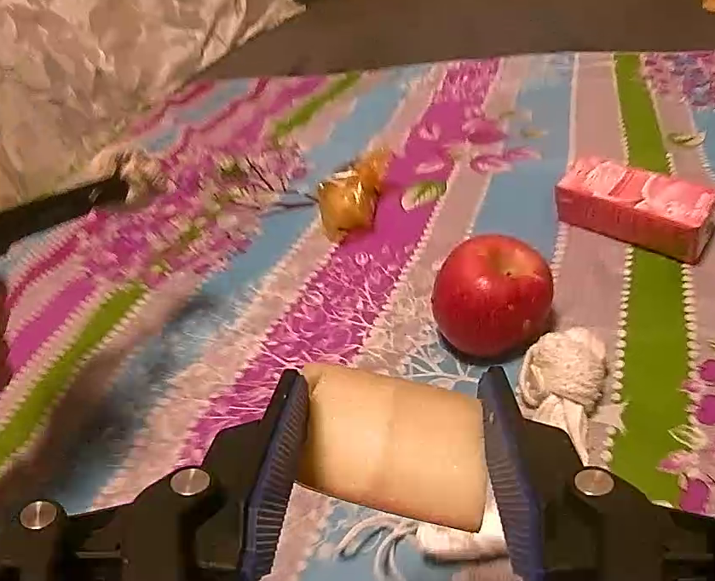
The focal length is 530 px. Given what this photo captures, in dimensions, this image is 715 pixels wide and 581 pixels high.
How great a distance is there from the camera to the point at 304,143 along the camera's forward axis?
66.4 centimetres

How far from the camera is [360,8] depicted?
1256 millimetres

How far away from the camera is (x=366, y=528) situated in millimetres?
259

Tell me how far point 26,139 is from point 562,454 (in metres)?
1.415

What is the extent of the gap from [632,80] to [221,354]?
615mm

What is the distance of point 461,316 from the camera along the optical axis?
0.316 meters

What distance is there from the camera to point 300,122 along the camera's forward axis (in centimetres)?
72.9

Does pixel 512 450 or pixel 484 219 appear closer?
pixel 512 450

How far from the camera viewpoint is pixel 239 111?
852 millimetres

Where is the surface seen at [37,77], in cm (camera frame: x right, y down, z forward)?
(-84.8, -53.0, 109.4)

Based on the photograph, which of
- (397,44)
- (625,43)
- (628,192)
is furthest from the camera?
(397,44)

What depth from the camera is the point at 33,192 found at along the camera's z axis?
1.133m

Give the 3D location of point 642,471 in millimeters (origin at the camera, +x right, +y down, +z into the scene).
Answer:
(147, 99, 234)

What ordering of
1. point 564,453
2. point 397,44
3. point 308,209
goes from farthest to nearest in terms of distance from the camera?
point 397,44
point 308,209
point 564,453

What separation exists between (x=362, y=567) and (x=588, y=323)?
0.694 feet

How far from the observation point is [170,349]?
0.414 meters

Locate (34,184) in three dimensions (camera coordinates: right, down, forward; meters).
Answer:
(-0.829, -0.250, 1.132)

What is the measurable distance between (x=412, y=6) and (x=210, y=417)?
115.2 cm

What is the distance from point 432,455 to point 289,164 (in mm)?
548

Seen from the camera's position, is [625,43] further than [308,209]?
Yes

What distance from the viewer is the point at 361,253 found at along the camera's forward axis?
0.452 meters

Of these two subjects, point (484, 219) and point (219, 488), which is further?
point (484, 219)

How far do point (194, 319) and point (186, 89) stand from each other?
0.850 meters
